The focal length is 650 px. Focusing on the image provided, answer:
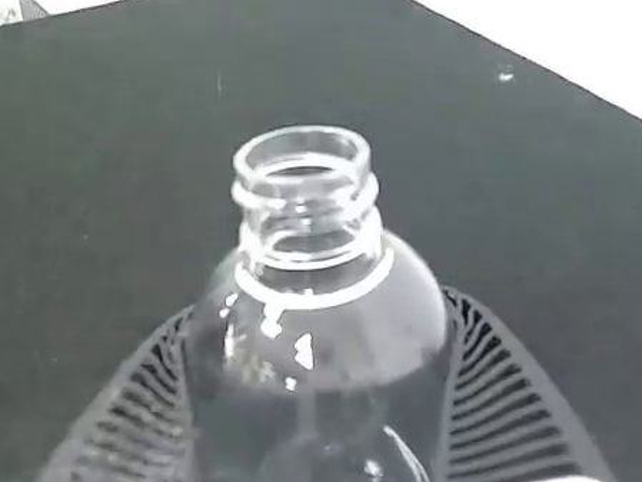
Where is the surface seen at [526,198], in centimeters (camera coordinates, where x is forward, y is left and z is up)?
(24.4, -7.9, 1.6)

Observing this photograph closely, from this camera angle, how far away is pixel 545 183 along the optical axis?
24.8 centimetres

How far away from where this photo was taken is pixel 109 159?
0.26 m

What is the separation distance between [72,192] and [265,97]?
0.298ft

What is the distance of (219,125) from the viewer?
0.28m

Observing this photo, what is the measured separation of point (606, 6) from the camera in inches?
13.17

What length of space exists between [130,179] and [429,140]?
0.397 feet

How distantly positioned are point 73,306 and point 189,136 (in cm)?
8.5

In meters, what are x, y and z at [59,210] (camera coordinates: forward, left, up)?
(0.253, 0.099, 0.012)

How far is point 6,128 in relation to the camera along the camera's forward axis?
0.28 metres

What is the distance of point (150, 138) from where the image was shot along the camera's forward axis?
0.892 feet

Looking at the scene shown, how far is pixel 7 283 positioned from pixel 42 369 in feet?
0.14

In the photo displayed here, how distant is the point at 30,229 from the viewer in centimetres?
24.9

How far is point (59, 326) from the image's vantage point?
22.2 centimetres

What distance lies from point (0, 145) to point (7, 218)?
3.6 cm

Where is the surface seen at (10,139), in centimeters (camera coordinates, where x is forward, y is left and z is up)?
(27.1, 12.6, 4.1)

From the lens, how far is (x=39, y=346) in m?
0.22

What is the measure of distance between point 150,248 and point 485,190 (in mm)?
128
